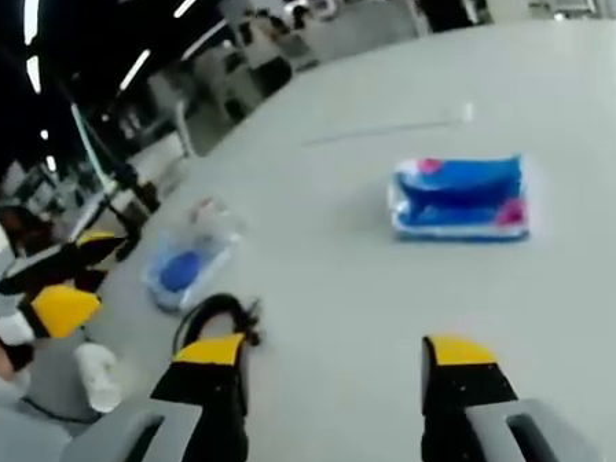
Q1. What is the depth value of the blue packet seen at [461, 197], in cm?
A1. 24.0 centimeters.

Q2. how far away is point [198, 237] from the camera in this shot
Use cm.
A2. 45.4 centimeters.

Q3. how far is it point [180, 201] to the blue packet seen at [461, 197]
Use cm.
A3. 63.7 centimeters.

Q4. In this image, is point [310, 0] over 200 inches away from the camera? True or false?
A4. False.

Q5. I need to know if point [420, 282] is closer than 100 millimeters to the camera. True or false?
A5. False.

